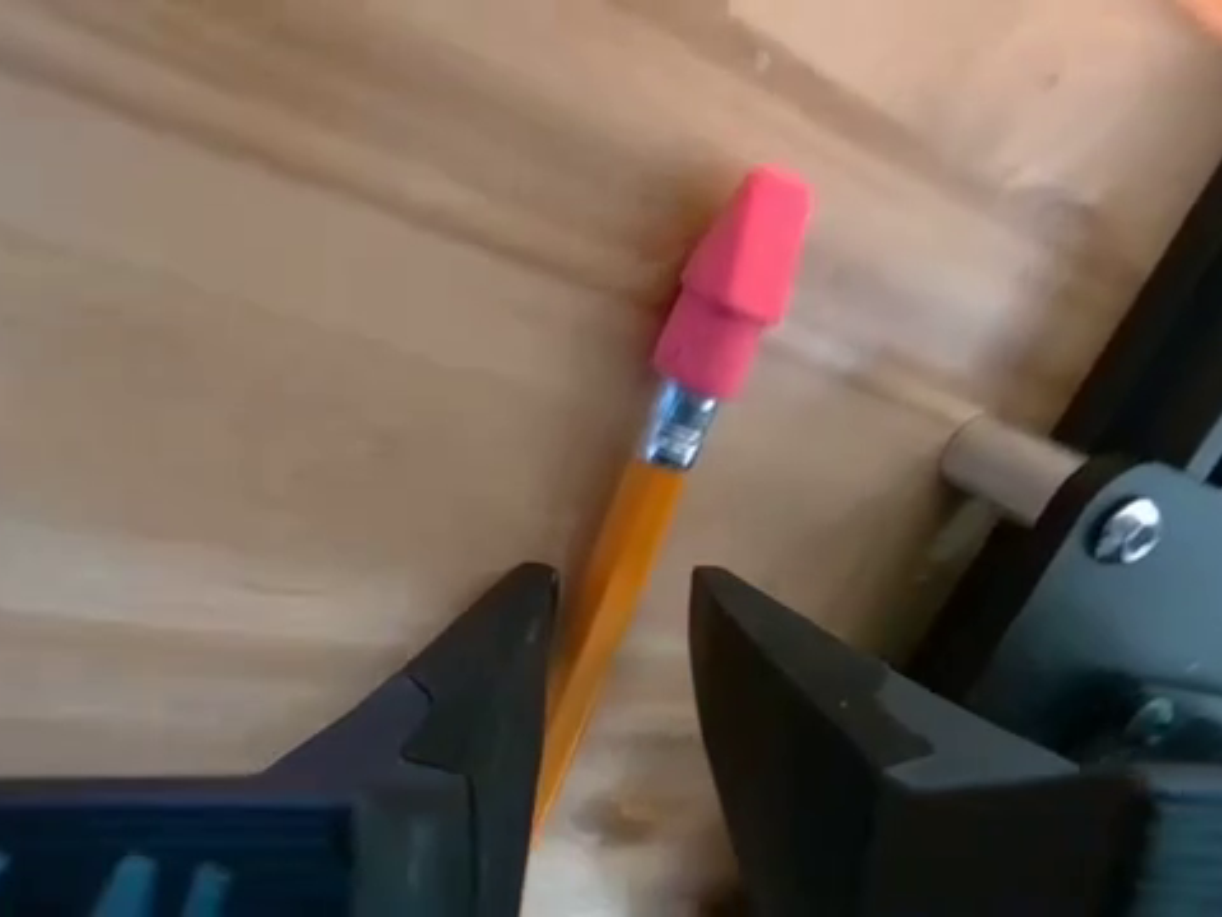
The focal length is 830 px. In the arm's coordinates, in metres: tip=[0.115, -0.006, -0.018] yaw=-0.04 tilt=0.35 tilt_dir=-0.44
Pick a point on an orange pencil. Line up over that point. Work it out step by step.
Orange pencil: pixel (625, 520)
Going straight down, the gripper lands at: (626, 602)
Gap right in the image ≈ -0.003 m
Gap up in the image ≈ 0.014 m
Image right, in the arm's axes = (cos(yaw), sin(yaw)) = (cos(-0.04), sin(-0.04)) = (0.999, -0.040)
Image up, in the arm's axes = (-sin(yaw), cos(yaw)) = (0.040, 0.999)
Move = gap right · image right + gap up · image up = -0.003 · (0.999, -0.040) + 0.014 · (0.040, 0.999) = (-0.002, 0.014) m
New position = tip + move = (0.115, -0.006) + (-0.002, 0.014) = (0.113, 0.008) m
Distance to move = √((-0.002)² + 0.014²) = 0.014 m
Lined up to begin with (within 0.02 m)? 0.014 < 0.02, so yes
